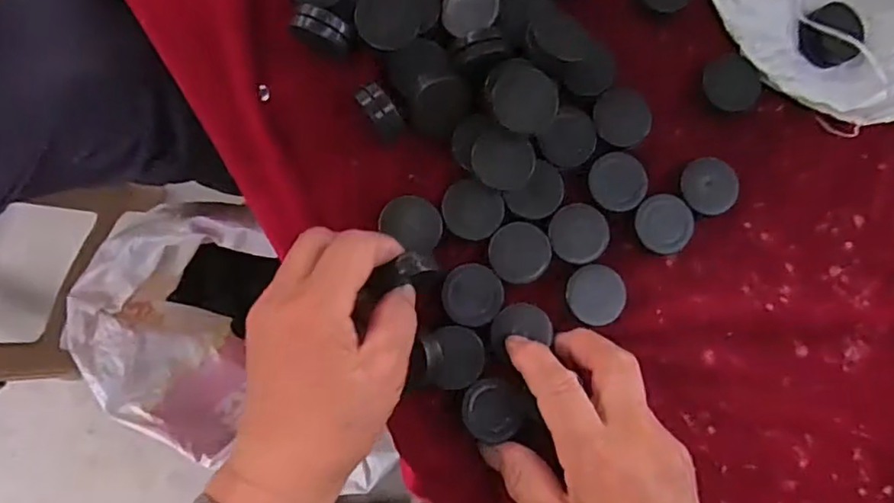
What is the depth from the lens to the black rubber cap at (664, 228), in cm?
33.4
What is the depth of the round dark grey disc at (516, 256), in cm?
32.3
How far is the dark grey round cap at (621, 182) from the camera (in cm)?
33.0
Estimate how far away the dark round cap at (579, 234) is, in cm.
32.7
